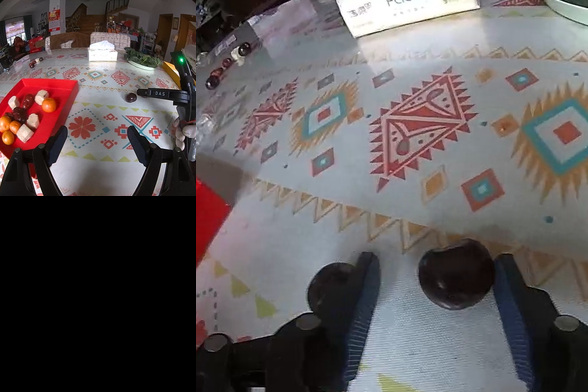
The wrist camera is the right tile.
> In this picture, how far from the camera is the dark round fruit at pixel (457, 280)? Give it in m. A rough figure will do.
0.11 m
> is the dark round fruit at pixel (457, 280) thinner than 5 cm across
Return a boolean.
True
